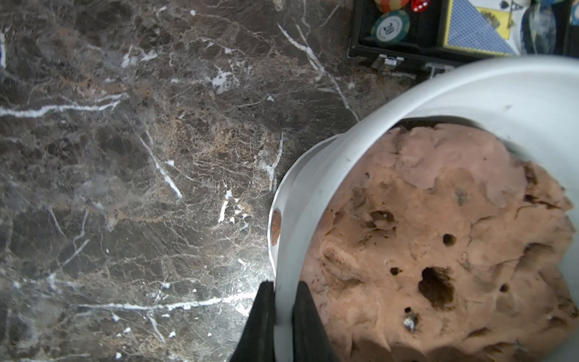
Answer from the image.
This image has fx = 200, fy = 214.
the spot at pixel (72, 63) depth estimate (cm) ... 24.5
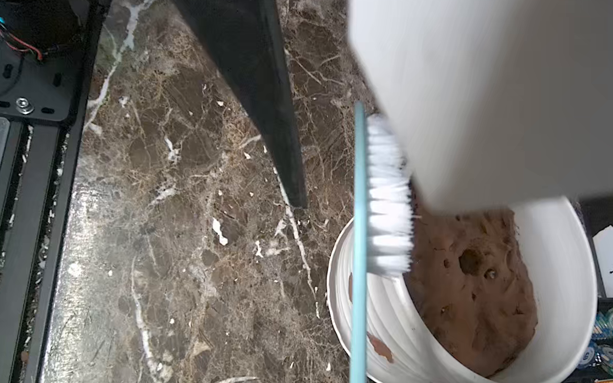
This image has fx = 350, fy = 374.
the spot at pixel (498, 316) depth estimate (cm) ... 29.3
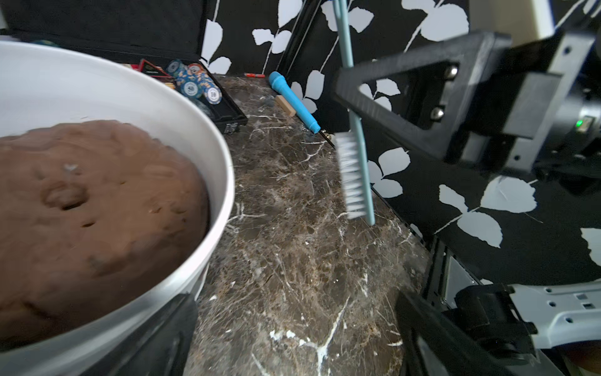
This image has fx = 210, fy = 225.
the spot at pixel (403, 30) depth estimate (cm) ... 56.1
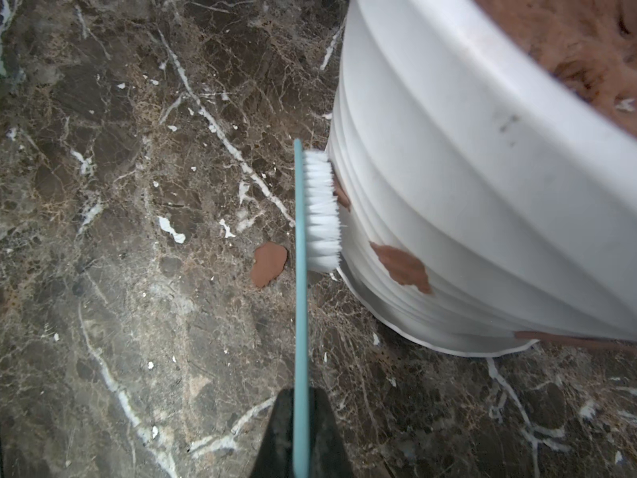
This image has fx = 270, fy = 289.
the spot at pixel (280, 174) depth estimate (cm) ... 23.6
